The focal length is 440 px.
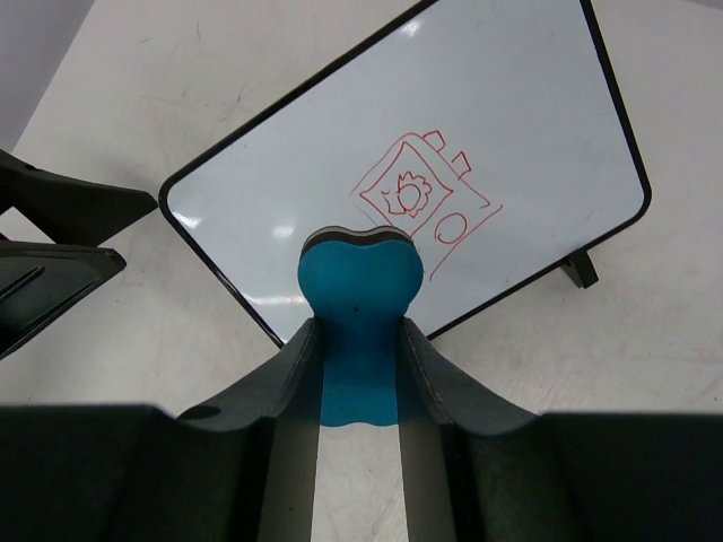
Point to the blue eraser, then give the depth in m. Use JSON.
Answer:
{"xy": [359, 277], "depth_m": 0.134}

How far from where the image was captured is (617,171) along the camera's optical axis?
1.037 ft

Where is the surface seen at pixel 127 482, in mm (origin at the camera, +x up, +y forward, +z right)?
(-15, 31, -17)

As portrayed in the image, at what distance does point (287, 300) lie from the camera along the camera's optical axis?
13.15 inches

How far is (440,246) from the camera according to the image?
330mm

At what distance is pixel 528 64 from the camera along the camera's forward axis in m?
0.281

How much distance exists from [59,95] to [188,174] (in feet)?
1.282

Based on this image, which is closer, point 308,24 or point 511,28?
point 511,28

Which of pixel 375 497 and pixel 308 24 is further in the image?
pixel 308 24

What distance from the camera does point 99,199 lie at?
0.300 m

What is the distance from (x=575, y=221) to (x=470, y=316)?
0.352ft

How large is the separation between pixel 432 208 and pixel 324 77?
0.114 m

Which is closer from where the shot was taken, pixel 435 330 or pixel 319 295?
pixel 319 295

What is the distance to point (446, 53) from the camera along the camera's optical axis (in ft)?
0.897

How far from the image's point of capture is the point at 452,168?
12.10 inches

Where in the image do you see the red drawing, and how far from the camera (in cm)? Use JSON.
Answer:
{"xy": [420, 203], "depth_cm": 31.5}

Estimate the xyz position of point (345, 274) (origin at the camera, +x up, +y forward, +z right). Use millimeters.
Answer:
(1, 133, -5)

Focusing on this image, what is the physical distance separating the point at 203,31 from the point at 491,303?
1.424ft

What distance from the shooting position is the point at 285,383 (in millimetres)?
89
